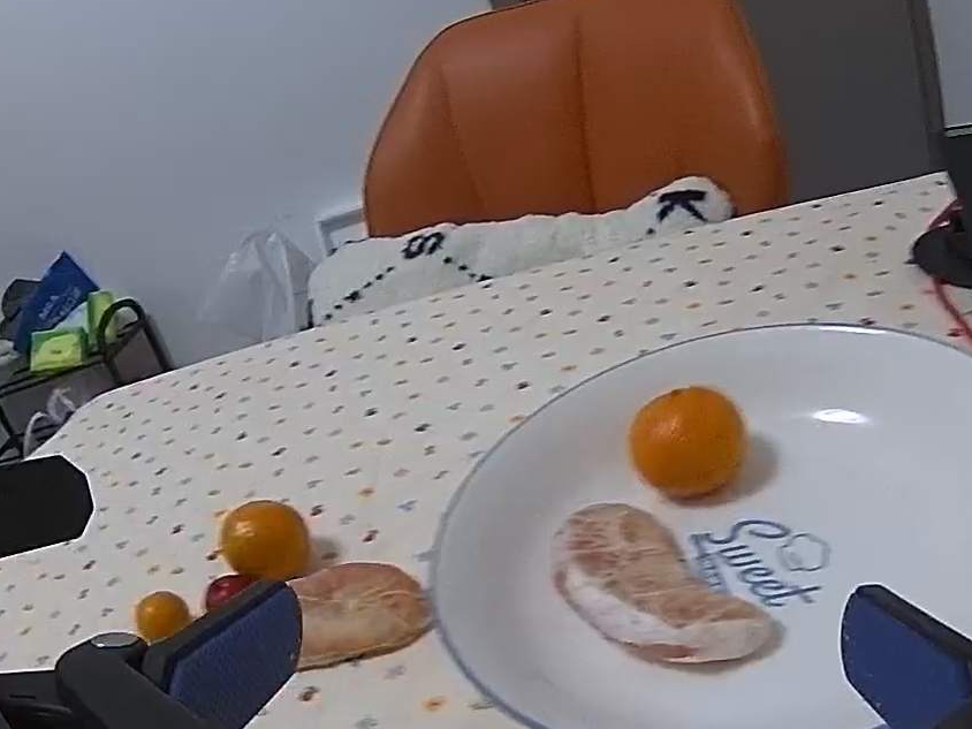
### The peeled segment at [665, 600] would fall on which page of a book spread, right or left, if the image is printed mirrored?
left

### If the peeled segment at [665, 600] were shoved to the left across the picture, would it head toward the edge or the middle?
the middle

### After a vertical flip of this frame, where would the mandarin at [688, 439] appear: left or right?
right

